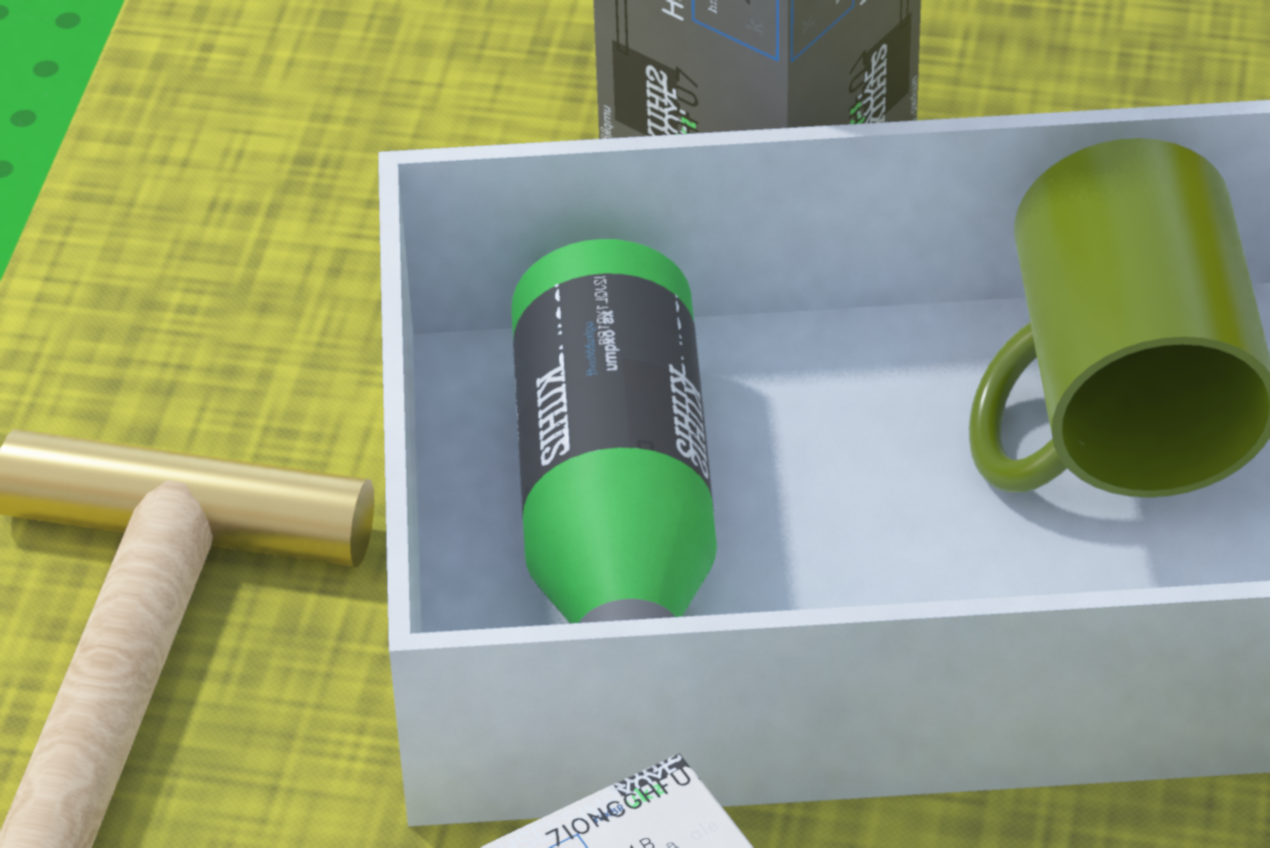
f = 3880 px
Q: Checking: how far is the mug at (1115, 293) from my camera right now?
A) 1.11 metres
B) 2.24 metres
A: A
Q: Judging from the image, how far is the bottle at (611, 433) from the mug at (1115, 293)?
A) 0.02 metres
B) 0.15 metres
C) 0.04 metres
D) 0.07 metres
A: B
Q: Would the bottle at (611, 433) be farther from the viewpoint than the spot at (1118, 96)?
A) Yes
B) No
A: B
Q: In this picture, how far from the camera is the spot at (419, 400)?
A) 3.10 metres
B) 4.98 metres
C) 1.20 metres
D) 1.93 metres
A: C
